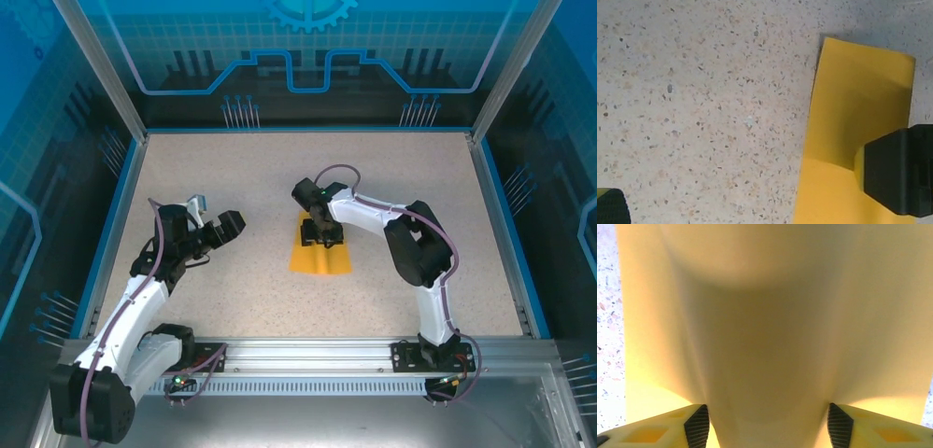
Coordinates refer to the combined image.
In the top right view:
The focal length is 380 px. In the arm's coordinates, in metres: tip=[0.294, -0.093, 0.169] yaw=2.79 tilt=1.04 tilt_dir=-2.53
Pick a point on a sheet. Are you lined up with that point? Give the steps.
Sheet: pixel (852, 137)
Spot straight below the gripper: (601, 197)
Gap right in the picture ≈ 0.201 m
Gap up in the picture ≈ 0.053 m
Picture right, in the arm's axes = (cos(yaw), sin(yaw)) = (cos(2.79), sin(2.79)) = (-0.939, 0.344)
Picture up, in the arm's axes = (-sin(yaw), cos(yaw)) = (-0.344, -0.939)
Move = gap right × picture right + gap up × picture up = 0.201 × (-0.939, 0.344) + 0.053 × (-0.344, -0.939) = (-0.207, 0.019) m
Target = tip + move = (0.294, -0.093) + (-0.207, 0.019) = (0.087, -0.074) m
Distance to move = √((-0.207)² + 0.019²) = 0.208 m
Lined up (within 0.02 m)? 0.208 ≥ 0.02, so no
